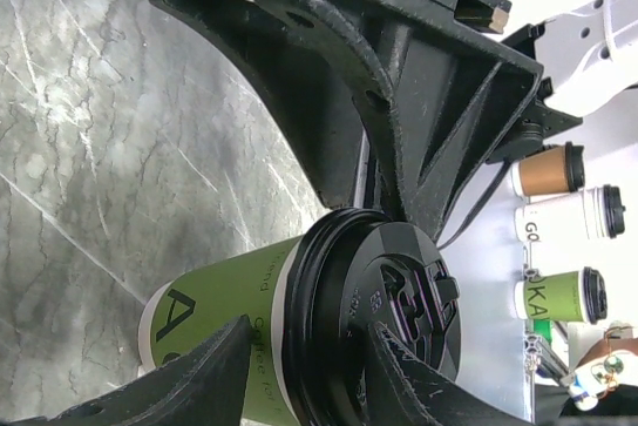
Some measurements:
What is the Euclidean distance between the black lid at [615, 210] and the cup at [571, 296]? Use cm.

Around 15.4 cm.

